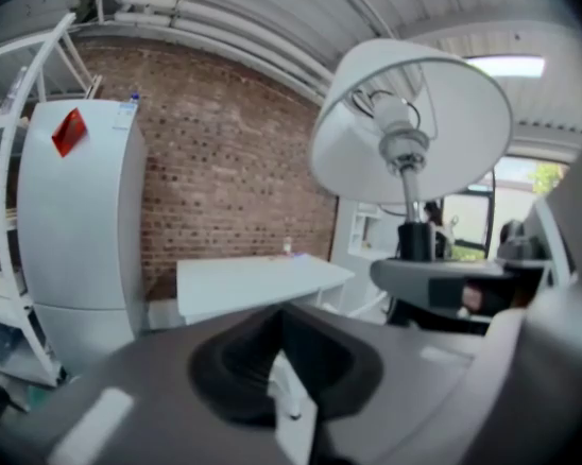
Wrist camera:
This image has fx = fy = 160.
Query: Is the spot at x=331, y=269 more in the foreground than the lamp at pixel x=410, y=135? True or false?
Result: False
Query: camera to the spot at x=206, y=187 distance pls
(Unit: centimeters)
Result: 110.7cm
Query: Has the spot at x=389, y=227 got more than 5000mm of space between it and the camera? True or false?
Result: False
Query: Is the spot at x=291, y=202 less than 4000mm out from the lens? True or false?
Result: True
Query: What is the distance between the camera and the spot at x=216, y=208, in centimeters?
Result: 118.0cm
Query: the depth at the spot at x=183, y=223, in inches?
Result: 40.8in
